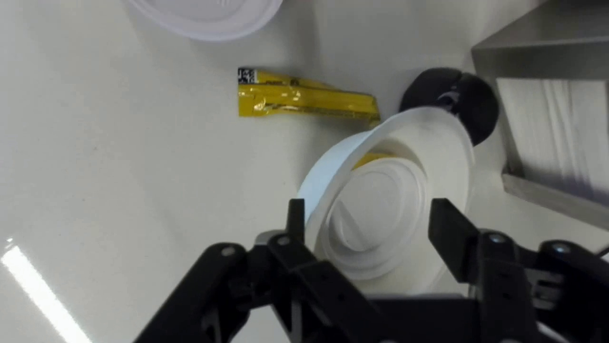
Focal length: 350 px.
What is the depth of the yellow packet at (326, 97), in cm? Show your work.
True size: about 9.2 cm
Opposite edges: (238, 92), (376, 101)
Apparent size = sqrt((376 - 238)^2 + (101 - 92)^2) = 138 px
Depth = focal length * true size / apparent size = 350 * 9.2 / 138 = 23.3 cm
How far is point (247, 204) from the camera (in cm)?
25.1
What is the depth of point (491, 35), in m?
0.280
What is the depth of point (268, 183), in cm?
25.2
